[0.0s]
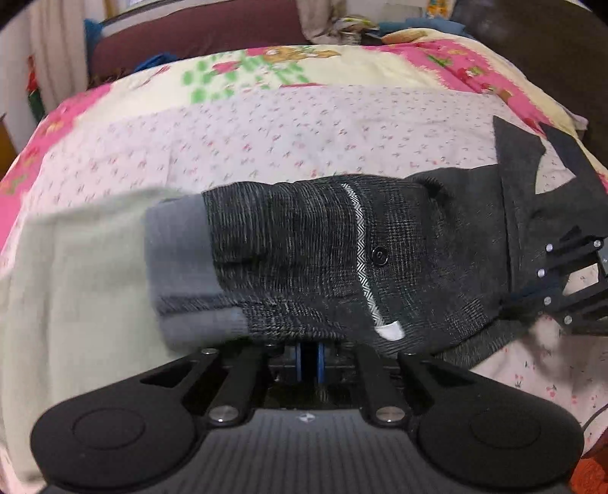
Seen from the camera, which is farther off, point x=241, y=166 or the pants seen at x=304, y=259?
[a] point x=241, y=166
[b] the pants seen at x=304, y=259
[a]
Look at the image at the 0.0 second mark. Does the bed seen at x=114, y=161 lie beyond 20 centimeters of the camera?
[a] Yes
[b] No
[a]
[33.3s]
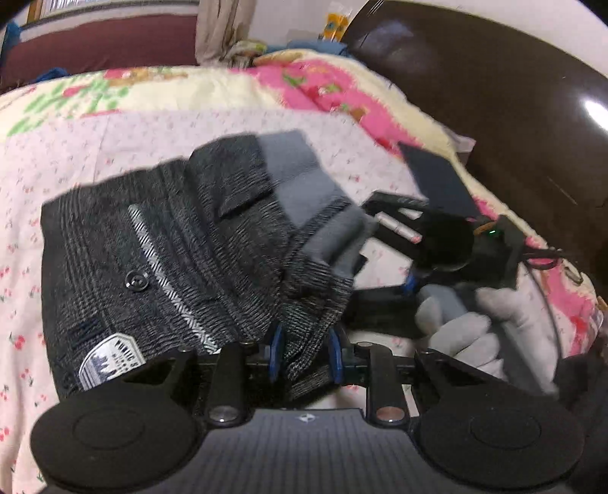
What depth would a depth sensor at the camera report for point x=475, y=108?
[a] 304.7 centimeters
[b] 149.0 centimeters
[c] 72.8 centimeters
[c]
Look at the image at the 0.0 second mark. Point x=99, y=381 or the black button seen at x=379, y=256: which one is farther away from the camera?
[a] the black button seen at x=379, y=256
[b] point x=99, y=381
[a]
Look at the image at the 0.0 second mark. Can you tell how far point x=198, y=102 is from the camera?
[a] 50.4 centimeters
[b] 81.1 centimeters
[a]
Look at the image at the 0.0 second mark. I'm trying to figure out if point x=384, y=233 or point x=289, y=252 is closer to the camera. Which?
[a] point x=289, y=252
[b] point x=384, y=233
[a]
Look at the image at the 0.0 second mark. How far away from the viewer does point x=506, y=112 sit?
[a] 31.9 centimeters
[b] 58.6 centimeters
[b]
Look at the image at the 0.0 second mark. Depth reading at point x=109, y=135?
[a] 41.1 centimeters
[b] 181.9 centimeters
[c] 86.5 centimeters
[a]
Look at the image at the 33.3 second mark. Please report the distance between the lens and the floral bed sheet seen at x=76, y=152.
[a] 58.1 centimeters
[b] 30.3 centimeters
[b]
